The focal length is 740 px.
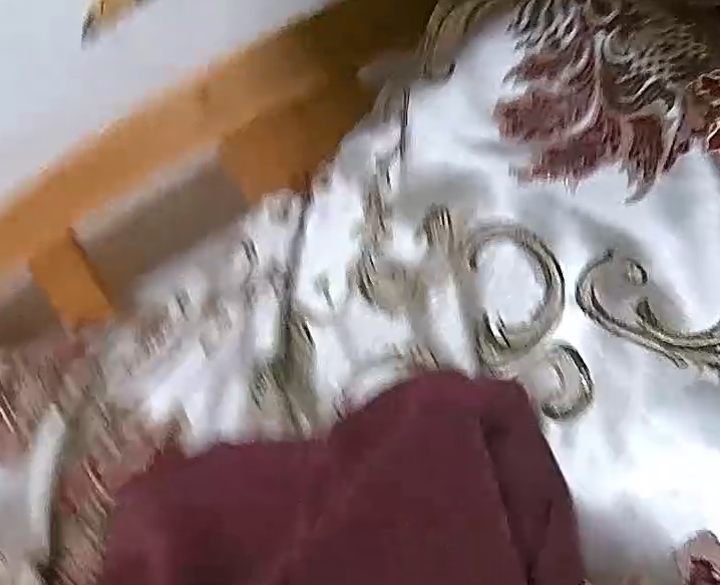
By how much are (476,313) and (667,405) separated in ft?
0.341

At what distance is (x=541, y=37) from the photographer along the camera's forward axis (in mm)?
346

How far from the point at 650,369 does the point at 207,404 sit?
0.742 ft

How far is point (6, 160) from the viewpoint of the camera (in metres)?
0.626

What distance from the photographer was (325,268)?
39.8cm

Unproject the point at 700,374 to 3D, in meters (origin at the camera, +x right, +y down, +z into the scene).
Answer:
(0.100, 0.021, 0.202)

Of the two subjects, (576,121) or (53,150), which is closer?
(576,121)

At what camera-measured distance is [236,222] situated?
592 millimetres

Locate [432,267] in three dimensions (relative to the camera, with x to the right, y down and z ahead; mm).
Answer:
(32, -11, 329)

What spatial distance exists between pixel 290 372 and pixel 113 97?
1.255ft

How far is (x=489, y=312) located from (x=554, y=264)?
3.1 centimetres

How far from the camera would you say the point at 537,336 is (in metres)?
0.252

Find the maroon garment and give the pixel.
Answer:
(345, 578)

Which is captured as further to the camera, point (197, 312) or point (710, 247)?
point (197, 312)

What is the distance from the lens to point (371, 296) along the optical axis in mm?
356

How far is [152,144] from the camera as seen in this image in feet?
1.832

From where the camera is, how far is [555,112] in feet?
1.041

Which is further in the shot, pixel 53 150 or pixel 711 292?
pixel 53 150
